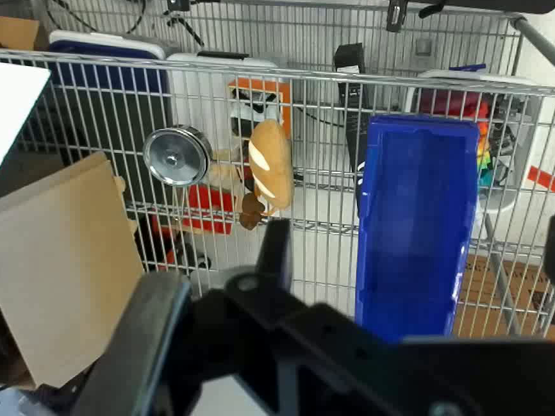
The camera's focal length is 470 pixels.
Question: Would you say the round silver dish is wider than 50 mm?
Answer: Yes

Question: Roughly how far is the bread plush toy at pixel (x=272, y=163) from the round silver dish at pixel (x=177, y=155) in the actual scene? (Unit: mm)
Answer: 162 mm

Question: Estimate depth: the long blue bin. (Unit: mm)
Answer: 711 mm

